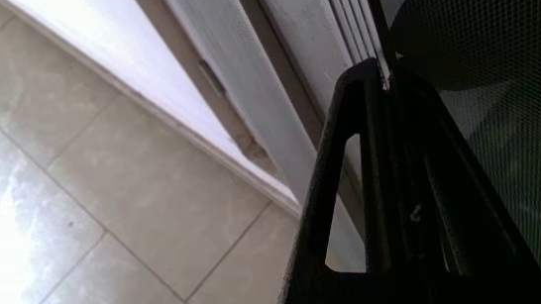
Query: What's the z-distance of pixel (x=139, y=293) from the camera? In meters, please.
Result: 1.497
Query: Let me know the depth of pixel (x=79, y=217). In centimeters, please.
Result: 165.7
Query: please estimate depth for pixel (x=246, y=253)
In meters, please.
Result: 1.447
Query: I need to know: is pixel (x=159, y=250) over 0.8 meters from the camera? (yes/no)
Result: Yes.
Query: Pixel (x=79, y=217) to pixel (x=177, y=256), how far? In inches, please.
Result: 12.3
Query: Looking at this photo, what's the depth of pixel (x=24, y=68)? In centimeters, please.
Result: 198.7
